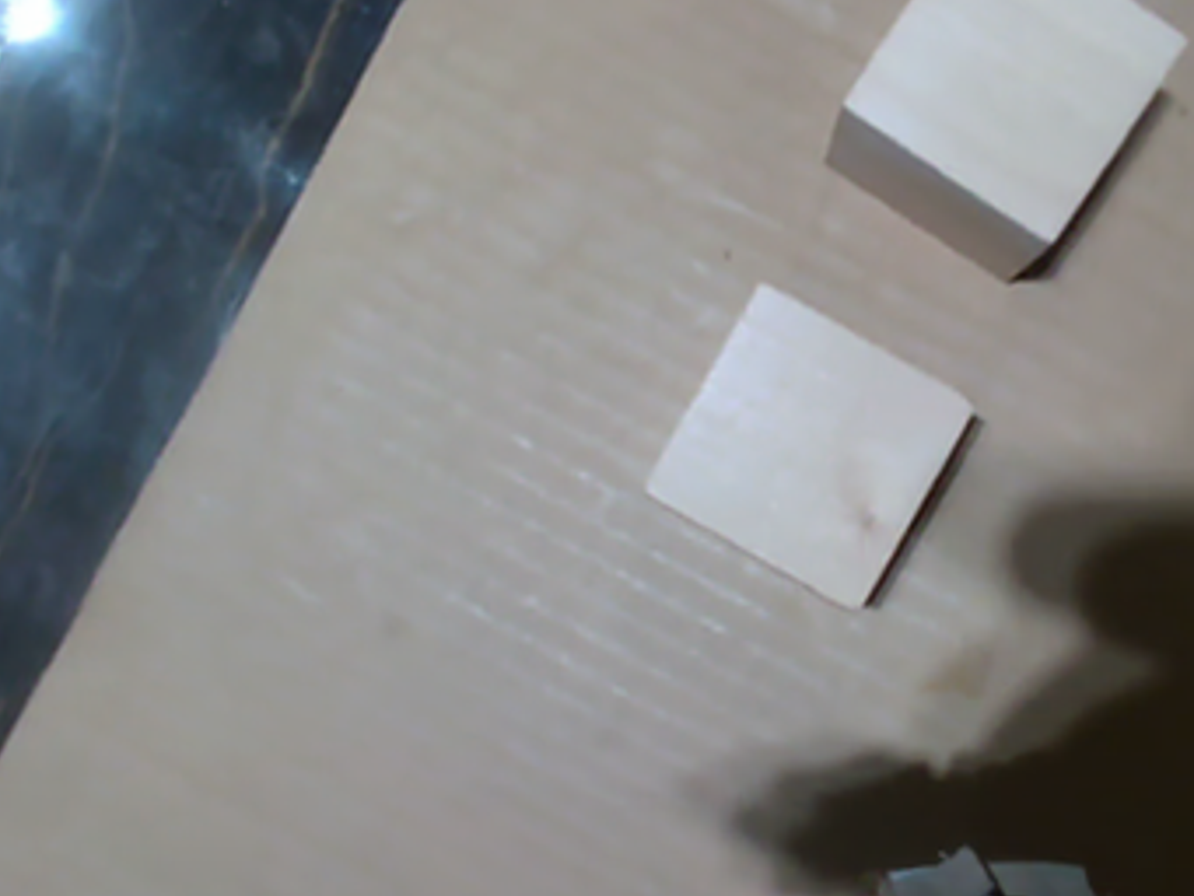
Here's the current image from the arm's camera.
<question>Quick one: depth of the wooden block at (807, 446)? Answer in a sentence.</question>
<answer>The wooden block at (807, 446) sits 32.5 cm from the camera.</answer>
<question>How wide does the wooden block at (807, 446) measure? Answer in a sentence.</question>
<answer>Side to side, the width of the wooden block at (807, 446) is about 5.0 cm.</answer>
